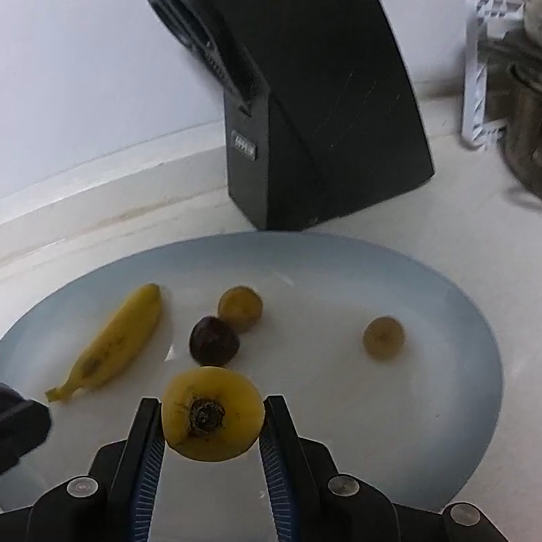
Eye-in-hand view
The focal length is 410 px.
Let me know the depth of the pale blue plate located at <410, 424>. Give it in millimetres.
182 millimetres
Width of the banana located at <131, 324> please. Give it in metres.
0.025 metres
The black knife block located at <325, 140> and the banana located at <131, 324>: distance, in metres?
0.178 metres
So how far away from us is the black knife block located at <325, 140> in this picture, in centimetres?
26.3 centimetres
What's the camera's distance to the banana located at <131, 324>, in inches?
9.7 inches
